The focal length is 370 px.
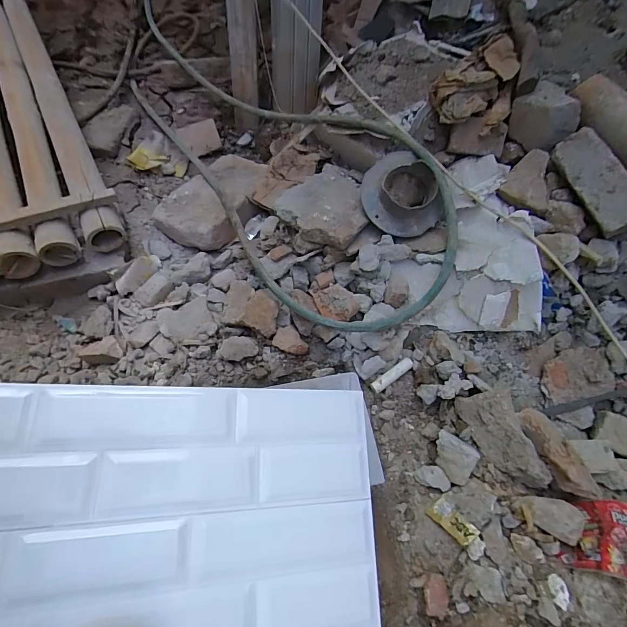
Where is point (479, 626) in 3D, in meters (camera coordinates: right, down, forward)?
(0.240, 0.454, 0.538)

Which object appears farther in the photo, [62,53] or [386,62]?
[62,53]

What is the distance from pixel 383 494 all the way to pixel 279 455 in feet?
0.937

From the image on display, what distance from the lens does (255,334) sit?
29.81 inches

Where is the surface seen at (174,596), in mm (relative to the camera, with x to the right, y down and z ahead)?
(-153, 311, 407)

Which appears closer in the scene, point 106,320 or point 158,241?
point 106,320

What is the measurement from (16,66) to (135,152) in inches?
13.32

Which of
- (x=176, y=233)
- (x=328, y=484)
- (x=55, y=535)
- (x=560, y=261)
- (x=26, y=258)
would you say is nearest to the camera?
(x=55, y=535)

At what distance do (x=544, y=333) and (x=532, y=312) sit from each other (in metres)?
0.087

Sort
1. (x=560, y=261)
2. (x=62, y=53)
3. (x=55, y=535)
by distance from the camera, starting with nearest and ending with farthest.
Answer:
1. (x=55, y=535)
2. (x=560, y=261)
3. (x=62, y=53)

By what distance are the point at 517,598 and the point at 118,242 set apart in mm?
958

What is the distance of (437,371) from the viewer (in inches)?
27.66

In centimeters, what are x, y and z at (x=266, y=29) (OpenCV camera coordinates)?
(-18.5, -111.1, 145.3)

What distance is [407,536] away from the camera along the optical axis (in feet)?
2.075

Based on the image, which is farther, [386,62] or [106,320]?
[386,62]

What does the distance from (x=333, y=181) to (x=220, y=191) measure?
27.4 centimetres

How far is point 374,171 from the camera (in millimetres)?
750

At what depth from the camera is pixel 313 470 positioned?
0.501 meters

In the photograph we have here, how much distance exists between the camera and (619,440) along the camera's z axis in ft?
2.038

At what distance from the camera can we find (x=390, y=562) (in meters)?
0.626

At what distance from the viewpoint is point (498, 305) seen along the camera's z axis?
2.207ft

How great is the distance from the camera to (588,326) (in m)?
0.702

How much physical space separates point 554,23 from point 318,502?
43.81 inches
